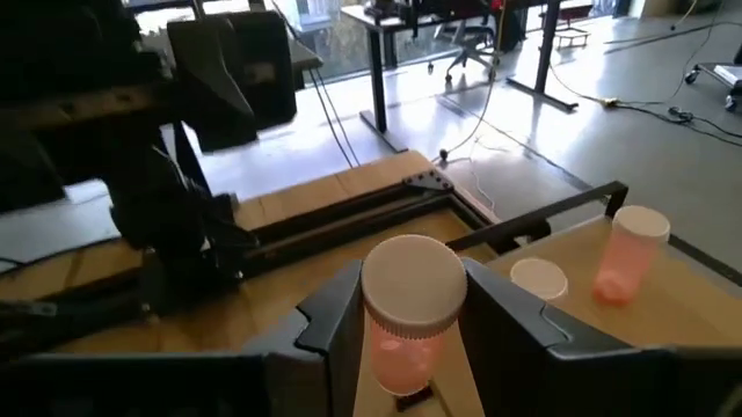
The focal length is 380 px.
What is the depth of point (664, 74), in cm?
305.7
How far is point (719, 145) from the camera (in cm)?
217.7
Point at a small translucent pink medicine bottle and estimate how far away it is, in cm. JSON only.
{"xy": [413, 272], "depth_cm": 9.4}
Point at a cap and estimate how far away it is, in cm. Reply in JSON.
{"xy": [638, 219], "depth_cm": 21.1}
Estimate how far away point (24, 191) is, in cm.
13.6
